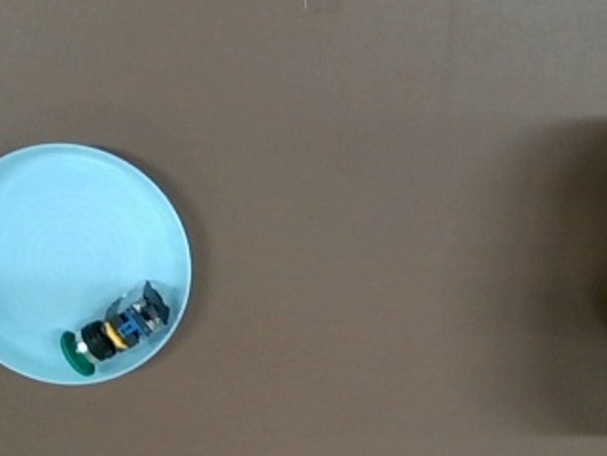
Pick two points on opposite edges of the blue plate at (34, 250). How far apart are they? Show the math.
True size ≈ 18.3 cm
Edge pixels: (66, 144), (66, 385)
Size in pixels = 385 − 144 = 241 px
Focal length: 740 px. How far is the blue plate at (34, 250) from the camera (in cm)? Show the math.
Distance from the camera = focal length × true size ÷ size in pixels = 740 × 18.3 ÷ 241 = 56.2 cm
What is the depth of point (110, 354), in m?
0.541
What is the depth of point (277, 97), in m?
0.531
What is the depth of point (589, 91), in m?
0.531
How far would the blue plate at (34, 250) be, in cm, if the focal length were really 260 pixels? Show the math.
Distance from the camera = focal length × true size ÷ size in pixels = 260 × 18.3 ÷ 241 = 19.7 cm
